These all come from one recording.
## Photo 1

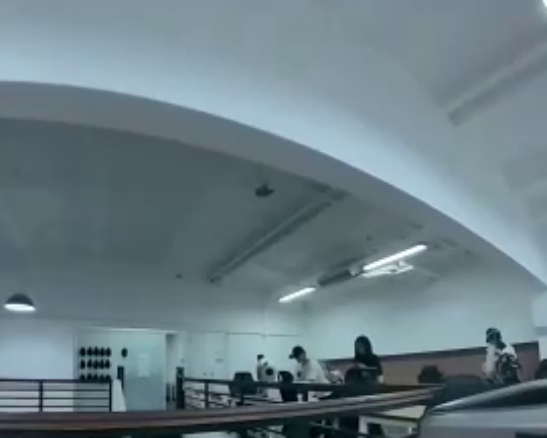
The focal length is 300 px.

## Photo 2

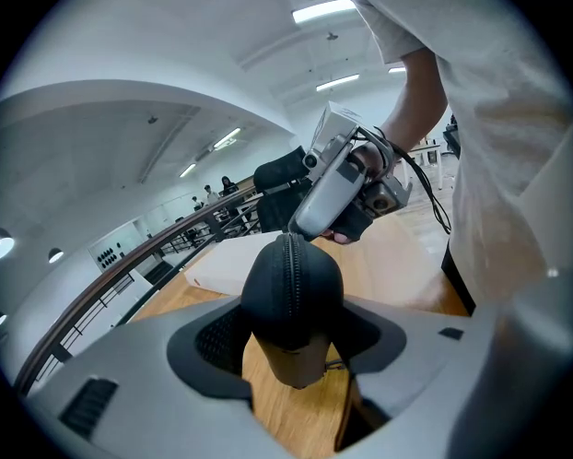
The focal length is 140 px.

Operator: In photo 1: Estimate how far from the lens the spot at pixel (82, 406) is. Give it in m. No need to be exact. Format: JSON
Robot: {"result_m": 3.8}
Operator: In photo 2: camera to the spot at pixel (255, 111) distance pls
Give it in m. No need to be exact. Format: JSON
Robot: {"result_m": 2.1}
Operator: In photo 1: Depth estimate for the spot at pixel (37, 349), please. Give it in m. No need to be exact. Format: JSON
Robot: {"result_m": 3.7}
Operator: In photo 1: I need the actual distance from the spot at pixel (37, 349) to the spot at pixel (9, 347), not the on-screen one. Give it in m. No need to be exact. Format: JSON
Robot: {"result_m": 0.5}
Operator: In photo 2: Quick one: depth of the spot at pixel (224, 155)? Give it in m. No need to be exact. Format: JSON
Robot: {"result_m": 4.7}
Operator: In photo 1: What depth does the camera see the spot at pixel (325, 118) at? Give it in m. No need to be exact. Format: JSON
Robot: {"result_m": 1.9}
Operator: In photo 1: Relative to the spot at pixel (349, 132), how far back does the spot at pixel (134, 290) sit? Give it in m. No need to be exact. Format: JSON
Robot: {"result_m": 2.8}
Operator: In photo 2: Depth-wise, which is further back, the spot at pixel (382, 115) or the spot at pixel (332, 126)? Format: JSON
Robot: {"result": "spot at pixel (382, 115)"}
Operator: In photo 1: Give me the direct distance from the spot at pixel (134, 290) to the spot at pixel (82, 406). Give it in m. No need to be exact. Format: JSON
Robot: {"result_m": 2.3}
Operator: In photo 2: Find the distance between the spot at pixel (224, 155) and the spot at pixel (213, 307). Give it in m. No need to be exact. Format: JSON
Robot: {"result_m": 6.0}
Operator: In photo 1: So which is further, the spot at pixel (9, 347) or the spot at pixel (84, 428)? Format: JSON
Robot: {"result": "spot at pixel (9, 347)"}
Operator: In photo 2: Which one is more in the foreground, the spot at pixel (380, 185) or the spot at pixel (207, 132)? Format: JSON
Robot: {"result": "spot at pixel (380, 185)"}
